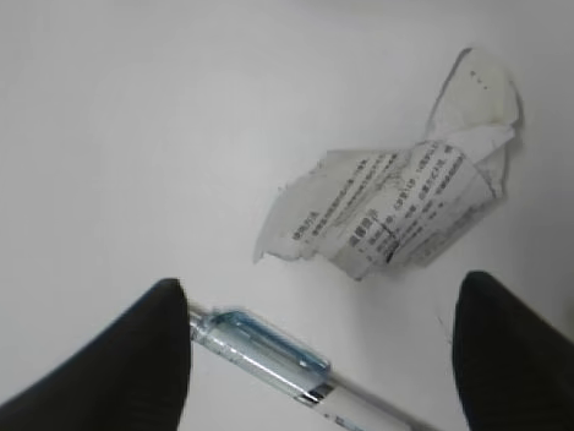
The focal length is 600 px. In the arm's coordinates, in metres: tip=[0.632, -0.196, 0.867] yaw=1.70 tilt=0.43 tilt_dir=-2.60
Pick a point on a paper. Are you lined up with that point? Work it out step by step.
Paper: pixel (394, 206)
Where the gripper would land: (350, 279)
Gap right in the image ~ 0.012 m
Gap up in the image ~ 0.021 m
Image right, in the arm's axes = (cos(yaw), sin(yaw)) = (cos(1.70), sin(1.70)) = (-0.129, 0.992)
Image up, in the arm's axes = (-sin(yaw), cos(yaw)) = (-0.992, -0.129)
Move = gap right * image right + gap up * image up = 0.012 * (-0.129, 0.992) + 0.021 * (-0.992, -0.129) = (-0.022, 0.009) m
Target = tip + move = (0.632, -0.196) + (-0.022, 0.009) = (0.610, -0.187) m
Distance to move = sqrt((-0.022)**2 + 0.009**2) = 0.024 m
Lined up (within 0.02 m)? 0.024 >= 0.02, so no
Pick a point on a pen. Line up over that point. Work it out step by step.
Pen: pixel (304, 383)
Where the gripper would land: (350, 279)
Gap right in the image ~ -0.020 m
Gap up in the image ~ -0.042 m
Image right, in the arm's axes = (cos(yaw), sin(yaw)) = (cos(1.70), sin(1.70)) = (-0.129, 0.992)
Image up, in the arm's axes = (-sin(yaw), cos(yaw)) = (-0.992, -0.129)
Move = gap right * image right + gap up * image up = -0.020 * (-0.129, 0.992) + (-0.042) * (-0.992, -0.129) = (0.044, -0.014) m
Target = tip + move = (0.632, -0.196) + (0.044, -0.014) = (0.676, -0.210) m
Distance to move = sqrt(0.044**2 + (-0.014)**2) = 0.046 m
Already lined up (within 0.02 m)? 0.046 >= 0.02, so no
